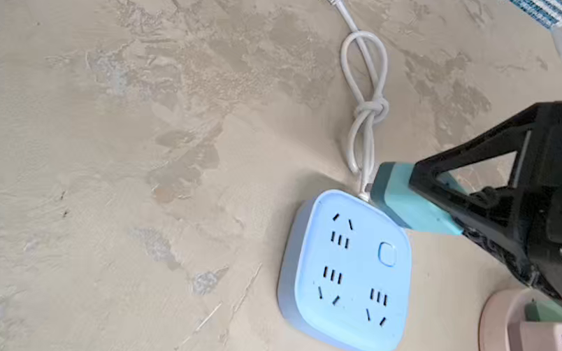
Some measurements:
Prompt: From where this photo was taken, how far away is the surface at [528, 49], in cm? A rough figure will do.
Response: 55

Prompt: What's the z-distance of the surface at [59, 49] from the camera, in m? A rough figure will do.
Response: 0.30

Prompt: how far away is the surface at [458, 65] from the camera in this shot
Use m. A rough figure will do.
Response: 0.48

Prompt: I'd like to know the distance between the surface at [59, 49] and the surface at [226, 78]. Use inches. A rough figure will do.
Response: 4

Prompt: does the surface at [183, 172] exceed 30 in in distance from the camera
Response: no

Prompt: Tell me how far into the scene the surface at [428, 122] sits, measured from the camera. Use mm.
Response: 442

